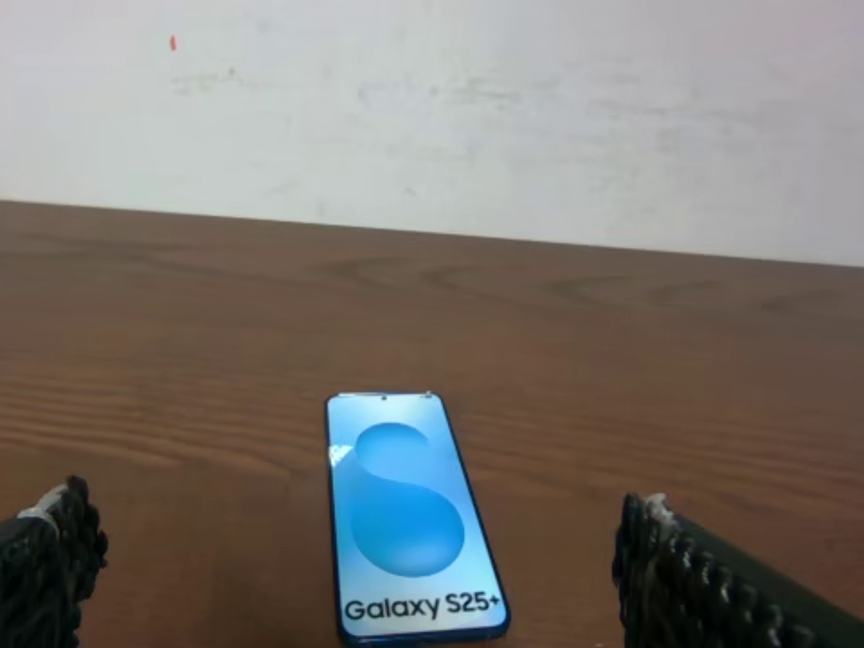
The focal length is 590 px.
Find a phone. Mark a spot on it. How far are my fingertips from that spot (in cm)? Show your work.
Where the fingertips would meet: pixel (356, 531), depth ≈ 9.5 cm
Phone: pixel (420, 593), depth ≈ 25.7 cm
Ahead = object depth − fingertip depth = 25.7 − 9.5 = 16.2 cm
Right of the fingertips ≈ 2.6 cm
Down from the fingertips ≈ 8.5 cm
Total distance = √(ahead² + right² + down²) = √(16.2² + 2.6² + 8.5²) = 18.5 cm
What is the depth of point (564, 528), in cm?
30.3
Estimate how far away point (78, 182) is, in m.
0.608
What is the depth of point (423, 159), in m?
0.574
